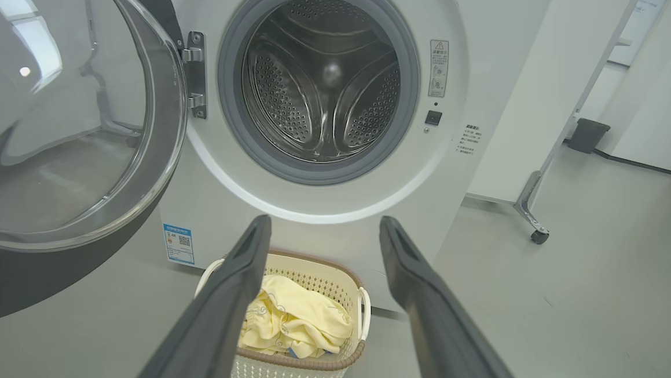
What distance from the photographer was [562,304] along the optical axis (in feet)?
2.763

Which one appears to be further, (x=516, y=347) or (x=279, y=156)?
(x=516, y=347)

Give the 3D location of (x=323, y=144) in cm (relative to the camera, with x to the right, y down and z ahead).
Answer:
(-2.4, -8.4, 53.9)

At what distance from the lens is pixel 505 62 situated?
400mm

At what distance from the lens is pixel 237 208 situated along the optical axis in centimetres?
56.0

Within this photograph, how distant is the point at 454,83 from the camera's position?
1.416 ft

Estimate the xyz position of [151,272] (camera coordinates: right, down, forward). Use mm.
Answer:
(-436, 198, 656)

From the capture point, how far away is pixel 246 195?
21.92 inches

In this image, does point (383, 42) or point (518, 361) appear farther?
point (518, 361)

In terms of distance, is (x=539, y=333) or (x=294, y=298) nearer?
(x=294, y=298)

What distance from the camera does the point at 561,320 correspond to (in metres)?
0.784

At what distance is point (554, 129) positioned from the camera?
1.096 meters

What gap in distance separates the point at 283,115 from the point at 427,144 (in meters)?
0.260

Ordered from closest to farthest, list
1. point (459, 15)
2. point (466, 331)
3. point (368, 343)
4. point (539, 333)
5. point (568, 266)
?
point (466, 331) → point (459, 15) → point (368, 343) → point (539, 333) → point (568, 266)

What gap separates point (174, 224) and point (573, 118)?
53.87 inches

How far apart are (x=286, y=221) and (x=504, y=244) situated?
0.892 metres

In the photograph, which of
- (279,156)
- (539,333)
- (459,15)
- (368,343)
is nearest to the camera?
(459,15)

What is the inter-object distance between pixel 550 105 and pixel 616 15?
1.068ft

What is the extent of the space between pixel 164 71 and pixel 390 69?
0.310 meters

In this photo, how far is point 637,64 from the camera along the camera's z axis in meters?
2.601

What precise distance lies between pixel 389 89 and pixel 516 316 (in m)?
0.706

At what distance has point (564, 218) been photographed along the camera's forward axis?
1.369 meters

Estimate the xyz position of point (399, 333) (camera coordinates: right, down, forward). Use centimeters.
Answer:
(14.3, 32.3, 64.9)
